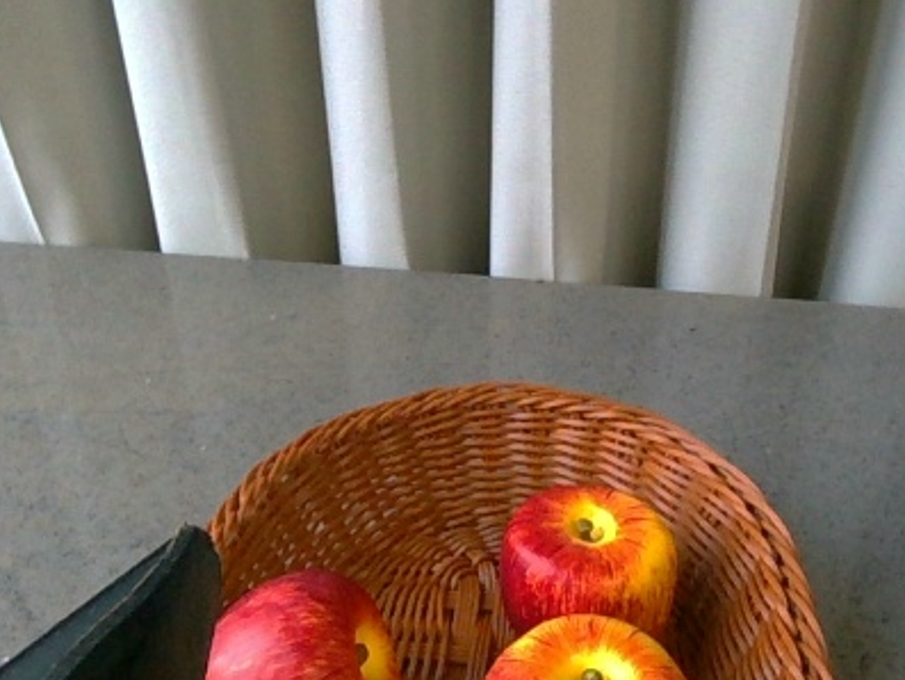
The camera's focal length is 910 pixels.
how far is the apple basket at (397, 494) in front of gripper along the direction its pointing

about 26.9 cm

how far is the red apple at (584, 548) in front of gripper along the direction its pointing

about 17.8 cm

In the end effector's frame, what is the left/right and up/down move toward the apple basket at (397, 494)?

5.5 cm left and 19.9 cm down

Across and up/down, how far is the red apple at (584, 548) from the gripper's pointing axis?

2.4 cm right and 15.4 cm down

